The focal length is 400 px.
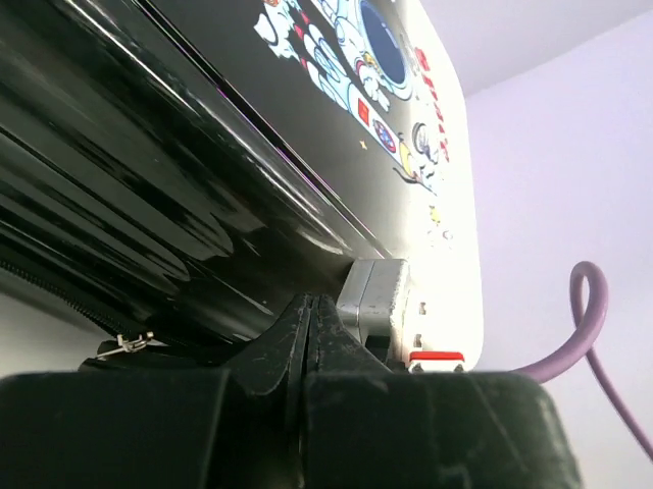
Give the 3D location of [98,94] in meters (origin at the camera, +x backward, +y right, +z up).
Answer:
(-0.108, -0.064, 0.043)

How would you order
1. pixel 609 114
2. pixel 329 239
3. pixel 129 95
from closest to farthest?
pixel 129 95, pixel 329 239, pixel 609 114

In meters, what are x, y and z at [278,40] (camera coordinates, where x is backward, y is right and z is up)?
(-0.171, -0.023, 0.092)

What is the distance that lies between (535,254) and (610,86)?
35.3 cm

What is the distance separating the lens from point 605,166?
751mm

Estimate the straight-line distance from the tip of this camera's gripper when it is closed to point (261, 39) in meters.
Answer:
0.106

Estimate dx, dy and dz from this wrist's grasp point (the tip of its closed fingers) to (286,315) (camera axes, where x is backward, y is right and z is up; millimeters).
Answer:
(38, -7, -3)

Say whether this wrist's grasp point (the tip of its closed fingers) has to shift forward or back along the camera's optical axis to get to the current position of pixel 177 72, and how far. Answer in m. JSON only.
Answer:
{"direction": "back", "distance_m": 0.031}

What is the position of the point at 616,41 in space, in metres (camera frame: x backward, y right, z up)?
(-0.755, 0.556, 0.403)

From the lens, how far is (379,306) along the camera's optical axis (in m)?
0.153

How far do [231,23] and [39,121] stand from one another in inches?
3.04

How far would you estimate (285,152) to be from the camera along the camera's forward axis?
152mm

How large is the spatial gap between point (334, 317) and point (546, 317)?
0.818m

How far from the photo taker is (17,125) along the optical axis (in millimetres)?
103

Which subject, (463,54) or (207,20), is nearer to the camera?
(207,20)

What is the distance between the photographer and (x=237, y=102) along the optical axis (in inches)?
5.39

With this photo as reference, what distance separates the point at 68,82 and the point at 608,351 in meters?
0.885

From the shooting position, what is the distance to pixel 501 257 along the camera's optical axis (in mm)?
848

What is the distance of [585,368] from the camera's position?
731mm

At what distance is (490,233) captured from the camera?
866 mm

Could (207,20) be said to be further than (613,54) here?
No

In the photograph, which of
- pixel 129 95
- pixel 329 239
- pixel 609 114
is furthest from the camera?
pixel 609 114

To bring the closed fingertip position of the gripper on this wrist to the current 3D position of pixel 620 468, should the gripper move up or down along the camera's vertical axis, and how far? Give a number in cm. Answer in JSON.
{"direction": "down", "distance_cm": 37.4}

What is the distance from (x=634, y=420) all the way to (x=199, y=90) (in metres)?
0.873

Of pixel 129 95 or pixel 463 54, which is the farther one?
pixel 463 54

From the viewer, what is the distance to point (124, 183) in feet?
0.391
